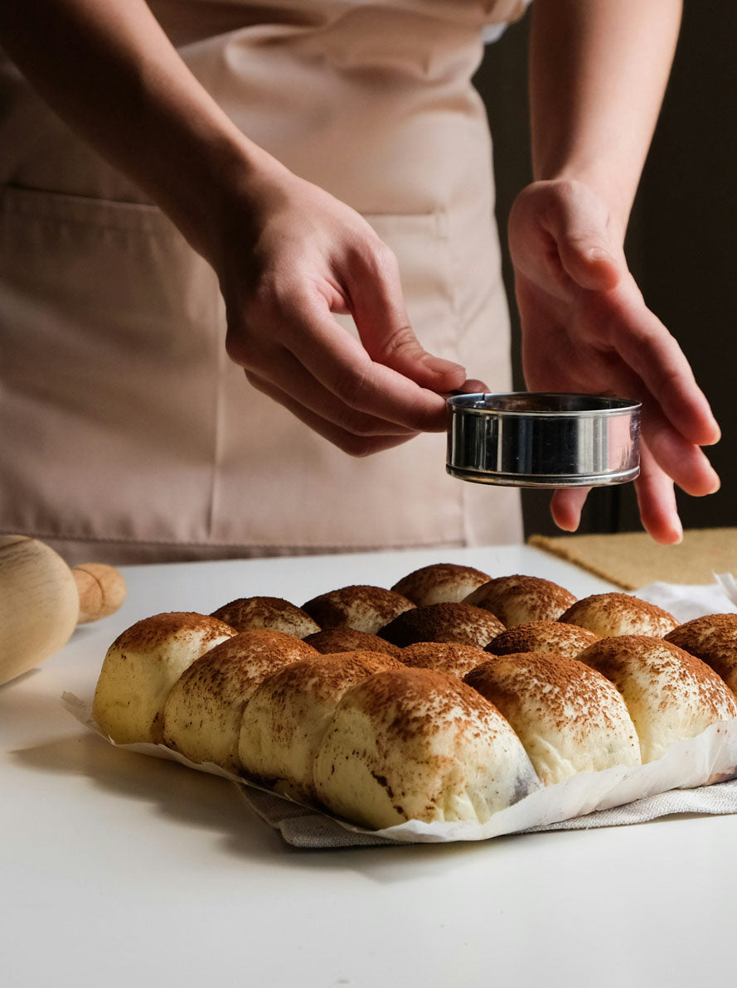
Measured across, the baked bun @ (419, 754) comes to 6.7 cm.
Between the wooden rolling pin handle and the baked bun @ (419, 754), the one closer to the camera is the baked bun.
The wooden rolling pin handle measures 2.5 cm across.
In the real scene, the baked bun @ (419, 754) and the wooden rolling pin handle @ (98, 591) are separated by 26.4 cm, point to point.
